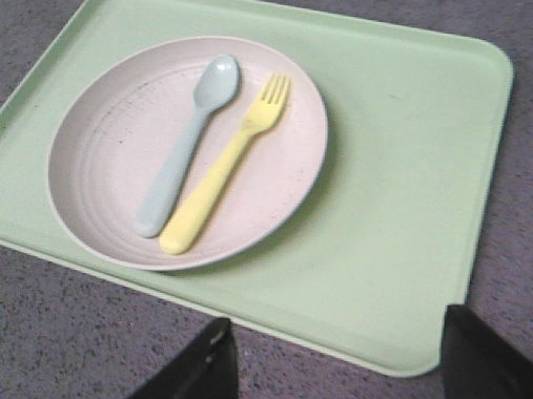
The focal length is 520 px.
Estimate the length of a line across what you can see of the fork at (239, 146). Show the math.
True span ≈ 16.7 cm
Edge pixels: (166, 252), (288, 76)
Span in pixels = √((288 − 166)² + (252 − 76)²) = 214 px
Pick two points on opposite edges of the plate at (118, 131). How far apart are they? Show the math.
True span ≈ 19.9 cm
Edge pixels: (58, 217), (316, 88)
Span in pixels = √((316 − 58)² + (217 − 88)²) = 288 px
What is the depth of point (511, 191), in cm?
35.8
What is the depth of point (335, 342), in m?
0.31
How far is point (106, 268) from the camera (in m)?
0.35
